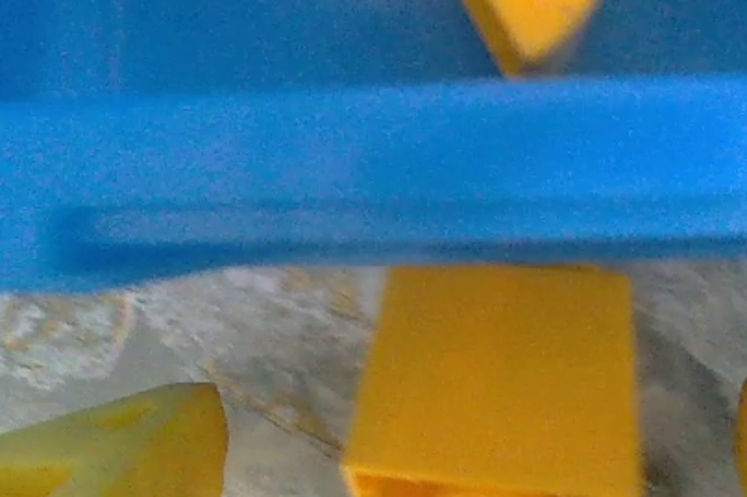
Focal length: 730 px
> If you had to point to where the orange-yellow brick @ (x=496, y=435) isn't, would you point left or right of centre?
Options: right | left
left
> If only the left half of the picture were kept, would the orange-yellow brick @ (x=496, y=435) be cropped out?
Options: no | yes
yes
